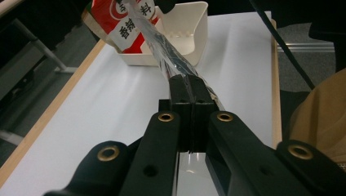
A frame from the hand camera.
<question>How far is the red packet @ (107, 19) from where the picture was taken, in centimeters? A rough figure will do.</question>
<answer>It's about 37 cm away.</answer>
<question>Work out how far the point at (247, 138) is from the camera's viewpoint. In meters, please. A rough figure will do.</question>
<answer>0.06 m.</answer>
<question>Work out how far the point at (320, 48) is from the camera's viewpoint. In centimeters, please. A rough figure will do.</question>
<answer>Its depth is about 115 cm.</answer>
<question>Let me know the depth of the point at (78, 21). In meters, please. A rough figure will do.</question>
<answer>That's 2.38 m.</answer>
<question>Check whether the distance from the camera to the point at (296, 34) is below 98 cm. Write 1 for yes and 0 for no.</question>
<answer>0</answer>
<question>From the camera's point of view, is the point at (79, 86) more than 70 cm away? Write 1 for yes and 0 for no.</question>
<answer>0</answer>
